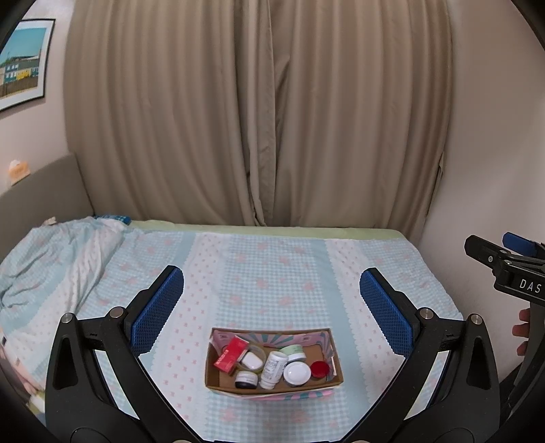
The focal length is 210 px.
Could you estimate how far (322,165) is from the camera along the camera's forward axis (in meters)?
0.911

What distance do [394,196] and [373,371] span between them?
0.824 metres

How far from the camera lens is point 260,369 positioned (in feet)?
1.474

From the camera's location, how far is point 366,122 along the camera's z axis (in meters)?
0.784

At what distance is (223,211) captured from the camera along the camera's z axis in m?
1.077

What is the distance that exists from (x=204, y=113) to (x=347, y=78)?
630 millimetres

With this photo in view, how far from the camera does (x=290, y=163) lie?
0.951 meters

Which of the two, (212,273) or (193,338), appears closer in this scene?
(193,338)

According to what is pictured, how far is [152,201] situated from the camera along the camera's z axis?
103.0cm

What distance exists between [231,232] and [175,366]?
681 mm

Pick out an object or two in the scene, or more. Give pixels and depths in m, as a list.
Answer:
- bed (272, 273): 0.819 m

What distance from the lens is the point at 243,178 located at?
97.0cm

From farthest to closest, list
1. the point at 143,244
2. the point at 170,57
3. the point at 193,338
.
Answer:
1. the point at 143,244
2. the point at 170,57
3. the point at 193,338

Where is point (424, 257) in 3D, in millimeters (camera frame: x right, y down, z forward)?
(875, 265, 950)

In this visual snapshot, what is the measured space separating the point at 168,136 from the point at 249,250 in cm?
65.9

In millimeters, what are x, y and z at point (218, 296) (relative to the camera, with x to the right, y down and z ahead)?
(-197, 311, 707)

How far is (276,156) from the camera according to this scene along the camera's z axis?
0.969 m

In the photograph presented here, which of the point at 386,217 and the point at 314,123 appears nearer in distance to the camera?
the point at 314,123
